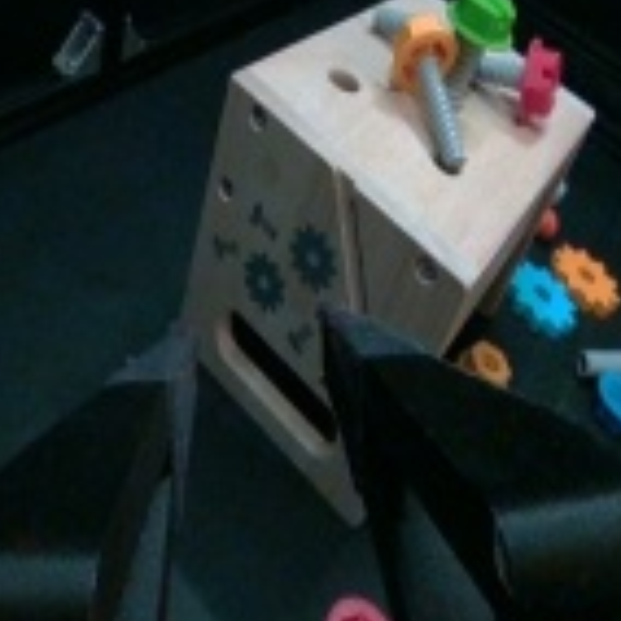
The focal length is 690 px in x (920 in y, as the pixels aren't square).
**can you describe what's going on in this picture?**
a wooden toy box with gear and bolt designs on its side sits on a dark surface, with a dark gripper's fingers reaching toward it. colorful toy bolts and nuts are on top of the box. more bright toy pieces, including gear shapes, are scattered nearby.

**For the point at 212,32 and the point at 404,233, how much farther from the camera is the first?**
261 mm.

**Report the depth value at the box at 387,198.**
262 mm.

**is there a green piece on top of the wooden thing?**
yes, there is

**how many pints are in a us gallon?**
there are 8 pints in a us gallon.

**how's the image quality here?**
dim and a bit blurry

